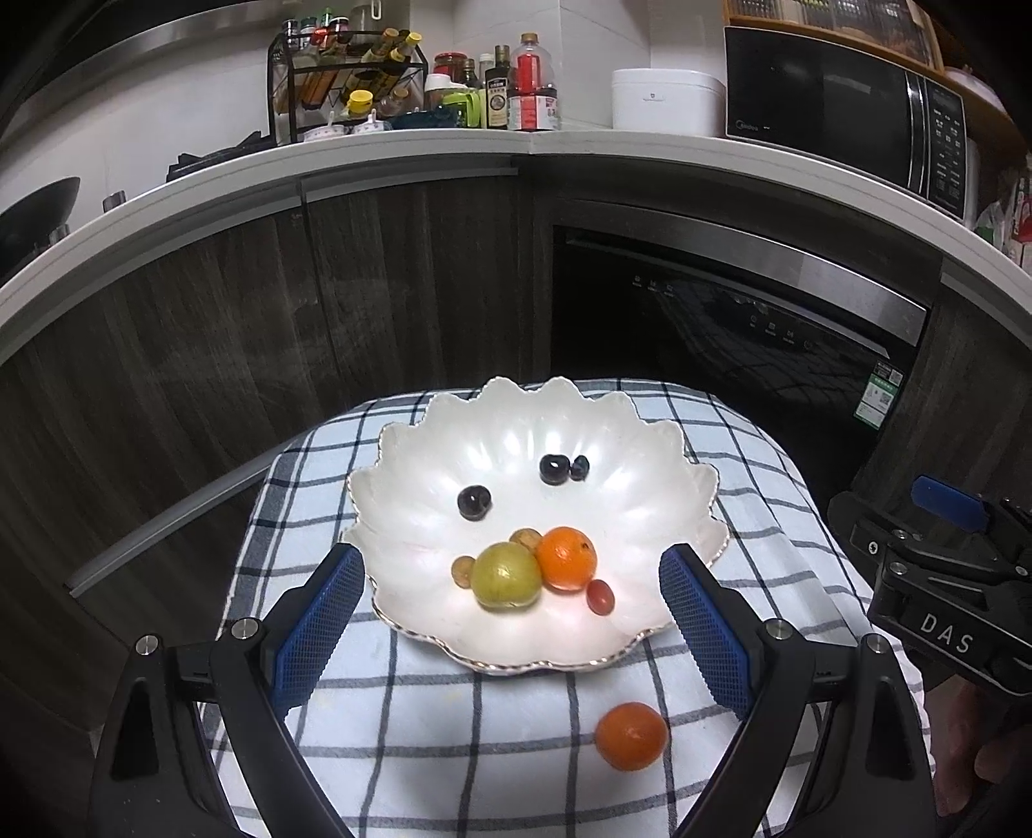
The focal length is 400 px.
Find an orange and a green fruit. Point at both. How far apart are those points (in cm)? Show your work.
Orange: at (567, 559), depth ≈ 26.2 cm
Green fruit: at (507, 574), depth ≈ 24.6 cm
Offset in the image plane ≈ 4.2 cm
Depth offset = 26.2 − 24.6 = 1.6 cm
Total distance = √(offset in the image plane² + depth offset²) = √(4.2² + 1.6²) = 4.5 cm
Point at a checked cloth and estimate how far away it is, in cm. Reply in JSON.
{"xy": [413, 743], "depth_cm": 19.1}
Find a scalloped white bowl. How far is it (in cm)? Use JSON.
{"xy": [643, 499], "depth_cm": 33.9}
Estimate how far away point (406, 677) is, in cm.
22.9
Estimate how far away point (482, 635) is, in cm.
24.5
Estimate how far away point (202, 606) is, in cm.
47.0
